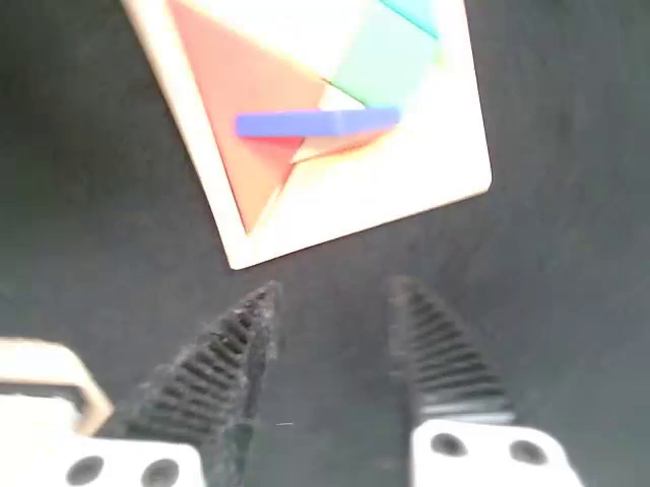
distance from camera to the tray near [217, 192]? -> 18.8 cm
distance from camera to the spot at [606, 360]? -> 26.1 cm
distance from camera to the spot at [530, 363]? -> 25.0 cm
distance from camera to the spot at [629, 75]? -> 21.7 cm
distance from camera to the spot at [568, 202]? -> 22.8 cm
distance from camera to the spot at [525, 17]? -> 20.0 cm
